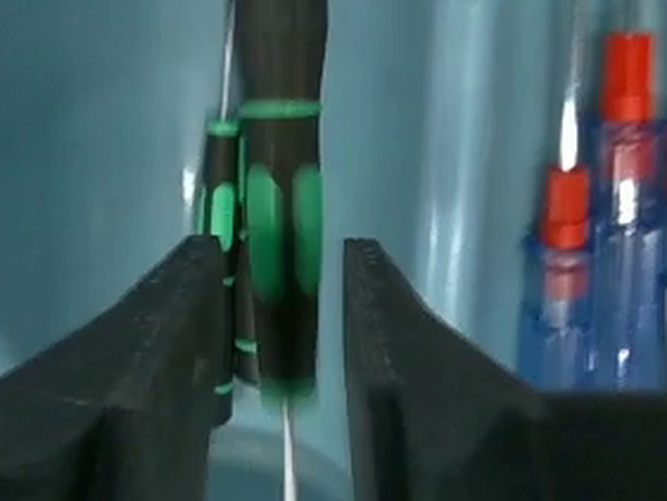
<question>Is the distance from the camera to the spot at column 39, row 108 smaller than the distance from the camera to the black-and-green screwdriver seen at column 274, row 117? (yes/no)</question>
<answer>no</answer>
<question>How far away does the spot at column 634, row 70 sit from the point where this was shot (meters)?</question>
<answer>approximately 0.249 meters</answer>
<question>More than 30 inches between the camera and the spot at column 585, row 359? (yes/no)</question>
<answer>no</answer>
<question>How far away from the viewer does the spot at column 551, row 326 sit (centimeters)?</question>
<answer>approximately 27.2 centimeters</answer>
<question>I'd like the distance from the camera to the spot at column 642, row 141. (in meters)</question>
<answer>approximately 0.255 meters</answer>
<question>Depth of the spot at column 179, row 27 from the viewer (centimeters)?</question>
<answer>approximately 26.9 centimeters</answer>
